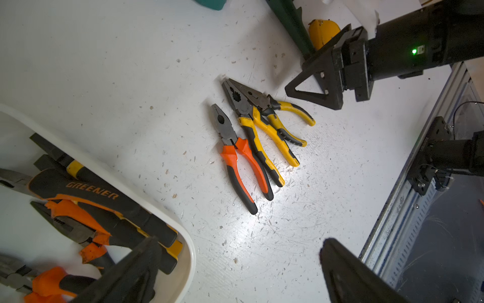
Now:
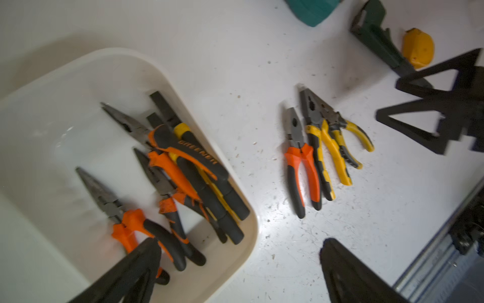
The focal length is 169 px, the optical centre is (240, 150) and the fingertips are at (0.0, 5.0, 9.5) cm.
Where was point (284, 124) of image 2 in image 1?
[212, 123]
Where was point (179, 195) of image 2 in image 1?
[100, 237]
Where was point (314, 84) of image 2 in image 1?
[237, 72]
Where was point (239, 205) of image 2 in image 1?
[163, 231]
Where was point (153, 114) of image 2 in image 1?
[42, 157]
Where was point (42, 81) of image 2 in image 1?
out of view
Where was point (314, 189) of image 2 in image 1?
[261, 181]
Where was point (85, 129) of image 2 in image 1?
out of view
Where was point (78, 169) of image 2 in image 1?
out of view
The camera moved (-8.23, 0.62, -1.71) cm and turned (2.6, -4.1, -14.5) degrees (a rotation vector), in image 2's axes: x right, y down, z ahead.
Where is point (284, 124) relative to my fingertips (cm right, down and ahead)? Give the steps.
Match in image 1: (212, 123)
Lens distortion: small
Corrected for the turn = (212, 123) rotated by (-2.6, 4.1, 14.5) degrees = (231, 126)
Parallax in x = 231 - 284 = -53 px
Pixels from centre = 231 - 240 = -9 px
Depth = (focal length * move right - pixels from centre * move ahead) / parallax = (169 * (-8.23) - (-9) * (-1.71)) / (-53) = (-1390.87 - 15.39) / (-53) = -1406.26 / (-53) = 26.5 cm
Right of the camera ~ 6.9 cm
Down from the camera ~ -3.9 cm
From the fingertips = (right, down, depth) - fingertips = (6.9, -3.9, 26.5) - (0.0, 5.0, 9.5) = (6.9, -8.9, 17.0) cm
Between the fingers? no
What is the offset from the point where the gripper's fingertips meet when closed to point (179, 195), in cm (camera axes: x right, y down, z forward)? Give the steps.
Match in image 1: (100, 237)
Lens distortion: small
Corrected for the turn = (100, 237) rotated by (-2.6, 4.1, 14.5) degrees = (100, 206)
Parallax in x = 100 - 179 = -79 px
Pixels from centre = 100 - 240 = -140 px
Depth = (focal length * move right - pixels from centre * move ahead) / parallax = (169 * (-8.23) - (-140) * (-1.71)) / (-79) = (-1390.87 - 239.4) / (-79) = -1630.27 / (-79) = 20.6 cm
Right of the camera ~ -7.5 cm
Down from the camera ~ 5.1 cm
From the fingertips = (right, down, depth) - fingertips = (-7.5, 5.1, 20.6) - (0.0, 5.0, 9.5) = (-7.5, 0.1, 11.1) cm
Between the fingers? no
